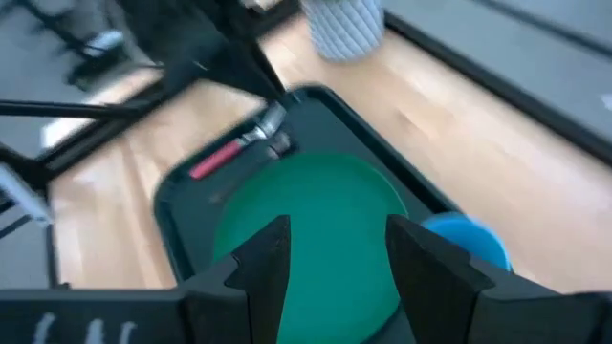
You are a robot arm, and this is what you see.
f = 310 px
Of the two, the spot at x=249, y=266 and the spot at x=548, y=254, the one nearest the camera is the spot at x=249, y=266.
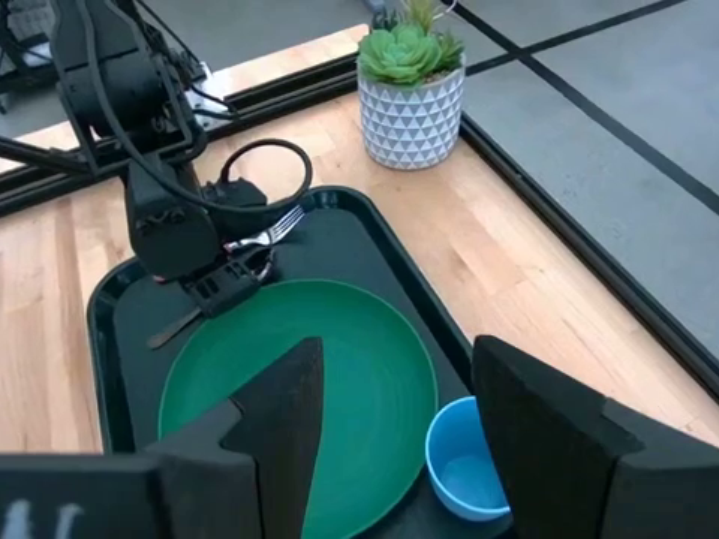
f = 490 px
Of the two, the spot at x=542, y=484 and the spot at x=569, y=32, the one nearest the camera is the spot at x=542, y=484.
